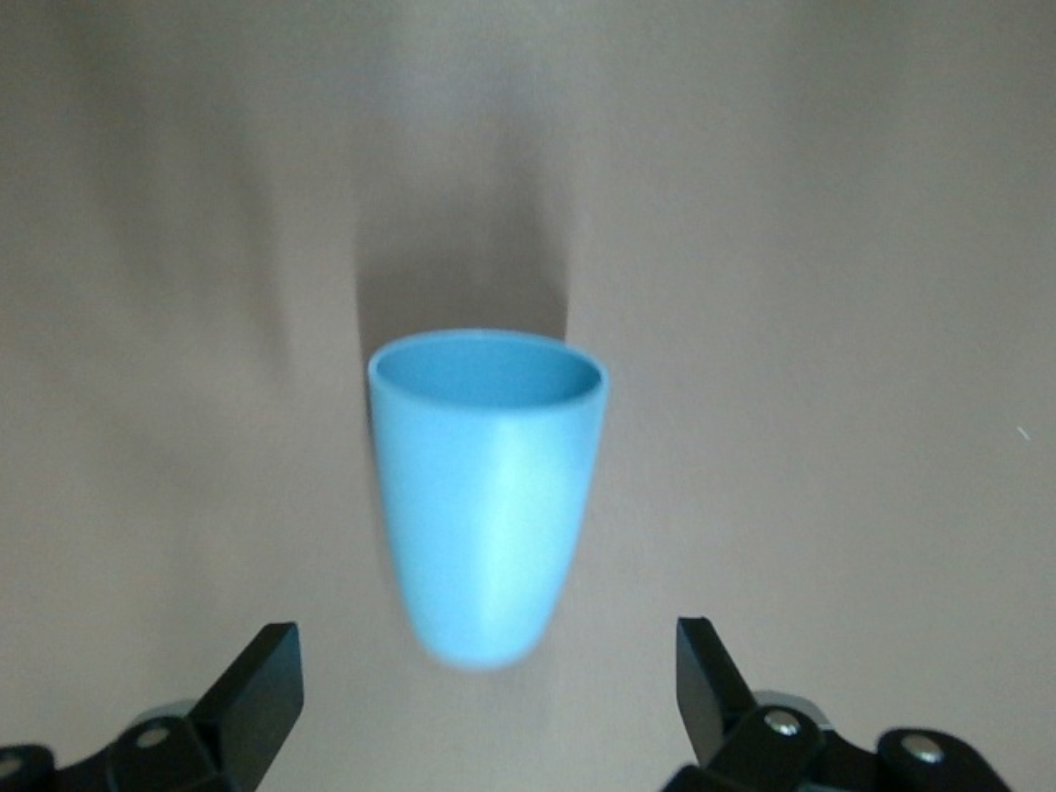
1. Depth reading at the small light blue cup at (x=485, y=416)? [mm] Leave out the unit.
190
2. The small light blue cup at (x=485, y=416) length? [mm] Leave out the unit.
128
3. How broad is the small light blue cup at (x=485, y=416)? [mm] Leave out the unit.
75
